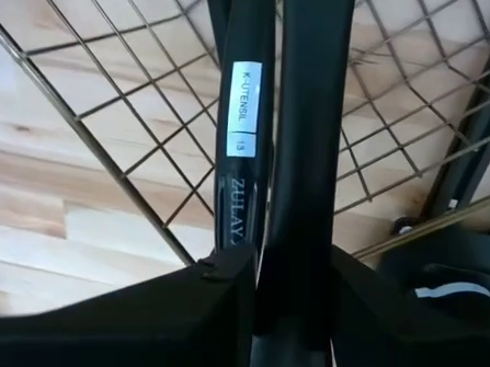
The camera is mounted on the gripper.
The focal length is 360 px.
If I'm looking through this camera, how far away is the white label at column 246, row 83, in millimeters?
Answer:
Around 145 mm.
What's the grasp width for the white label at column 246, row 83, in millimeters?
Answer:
Around 12 mm.
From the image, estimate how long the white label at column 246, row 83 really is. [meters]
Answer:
Around 0.038 m.
